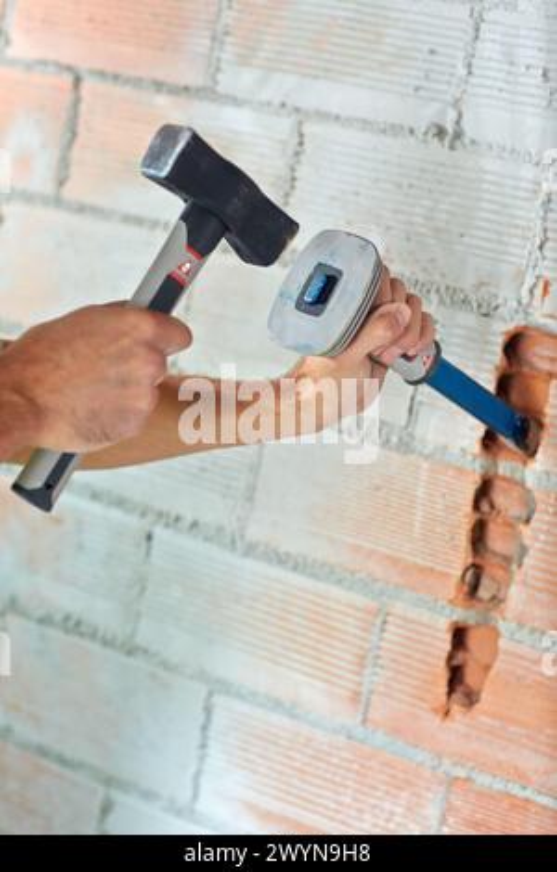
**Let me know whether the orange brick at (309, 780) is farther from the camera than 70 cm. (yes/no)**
Yes

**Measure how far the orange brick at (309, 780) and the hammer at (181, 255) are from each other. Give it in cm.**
The distance separating the orange brick at (309, 780) and the hammer at (181, 255) is roughly 53.3 cm.

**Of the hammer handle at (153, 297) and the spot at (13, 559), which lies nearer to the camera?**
Of the hammer handle at (153, 297) and the spot at (13, 559), nearest the camera position is the hammer handle at (153, 297).

